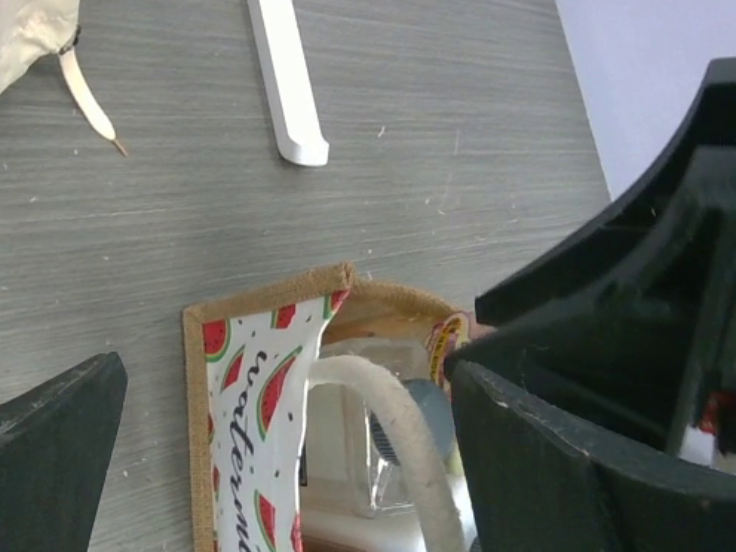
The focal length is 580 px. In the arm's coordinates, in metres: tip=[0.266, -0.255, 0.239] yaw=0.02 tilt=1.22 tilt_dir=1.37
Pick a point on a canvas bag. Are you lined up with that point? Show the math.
Canvas bag: at (251, 343)
Going straight down, the gripper lands at: (94, 423)
Offset right in the image ≈ 0.062 m
Offset up in the image ≈ 0.041 m
Image right, in the arm's axes = (cos(yaw), sin(yaw)) = (cos(0.02), sin(0.02)) = (1.000, 0.020)
Image up, in the arm's axes = (-sin(yaw), cos(yaw)) = (-0.020, 1.000)
Move = offset right × image right + offset up × image up = 0.062 × (1.000, 0.020) + 0.041 × (-0.020, 1.000) = (0.061, 0.042) m
Target = tip + move = (0.266, -0.255) + (0.061, 0.042) = (0.327, -0.213) m
Length of the move = √(0.061² + 0.042²) = 0.074 m
Lined up (within 0.02 m)? 0.074 ≥ 0.02, so no
